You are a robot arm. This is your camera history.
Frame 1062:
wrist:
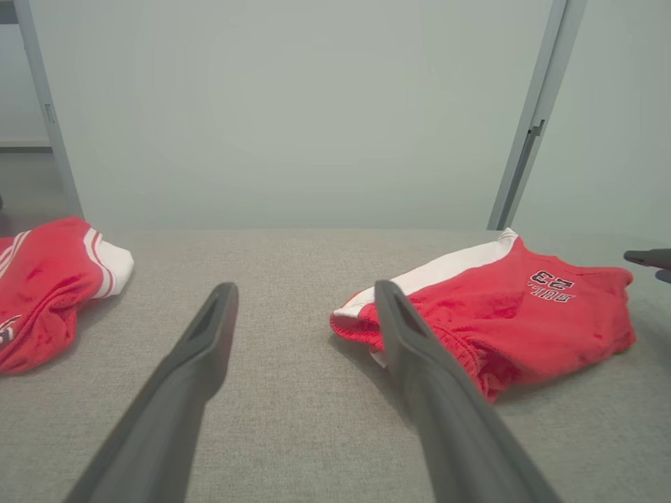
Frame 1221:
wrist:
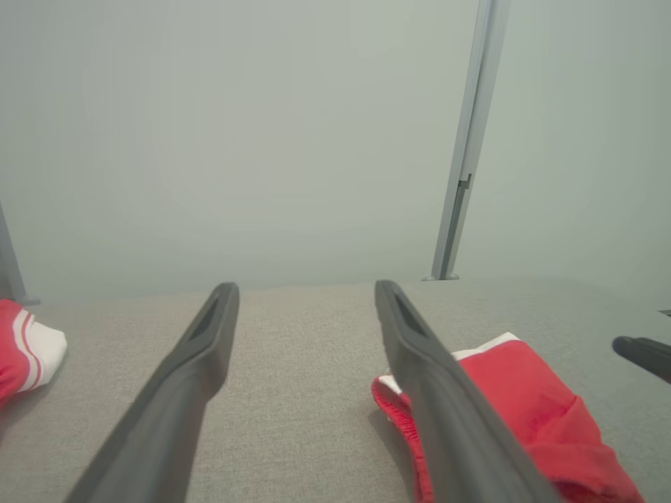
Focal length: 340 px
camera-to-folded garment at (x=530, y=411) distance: 9.7in
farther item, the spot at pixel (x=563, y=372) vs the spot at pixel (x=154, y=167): the spot at pixel (x=154, y=167)
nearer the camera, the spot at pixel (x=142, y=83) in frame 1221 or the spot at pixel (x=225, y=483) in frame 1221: the spot at pixel (x=225, y=483) in frame 1221
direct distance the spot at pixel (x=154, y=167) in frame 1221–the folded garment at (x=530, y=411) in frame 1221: 26.9in
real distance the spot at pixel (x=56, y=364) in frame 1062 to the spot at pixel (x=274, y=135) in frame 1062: 22.0in
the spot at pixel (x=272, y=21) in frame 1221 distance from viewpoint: 24.2in
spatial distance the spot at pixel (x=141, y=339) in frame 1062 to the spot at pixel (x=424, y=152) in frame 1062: 26.0in
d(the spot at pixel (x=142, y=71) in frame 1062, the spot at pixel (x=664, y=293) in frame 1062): 32.7in
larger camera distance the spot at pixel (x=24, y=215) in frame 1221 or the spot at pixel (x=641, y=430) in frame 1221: the spot at pixel (x=24, y=215) in frame 1221
